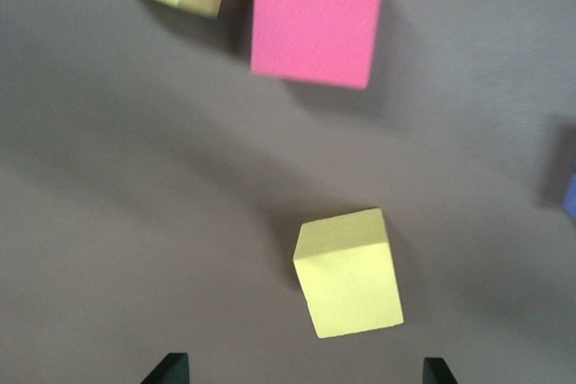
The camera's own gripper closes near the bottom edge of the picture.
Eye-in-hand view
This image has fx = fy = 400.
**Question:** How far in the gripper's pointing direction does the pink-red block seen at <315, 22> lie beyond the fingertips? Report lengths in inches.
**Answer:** 1.6 inches.

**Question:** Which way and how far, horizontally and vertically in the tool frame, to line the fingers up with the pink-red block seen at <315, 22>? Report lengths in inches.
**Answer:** Aligning the claw with the pink-red block seen at <315, 22> in the tool frame takes 0.1 inches to the right and 6.2 inches up.

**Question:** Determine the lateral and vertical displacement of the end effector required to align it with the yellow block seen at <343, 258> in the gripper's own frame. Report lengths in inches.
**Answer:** To line the gripper up with the yellow block seen at <343, 258> in its own frame, it should move 0.7 inches to the right and 1.4 inches up.

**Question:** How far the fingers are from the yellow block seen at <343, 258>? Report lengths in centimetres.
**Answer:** About 9.1 centimetres from the yellow block seen at <343, 258>.

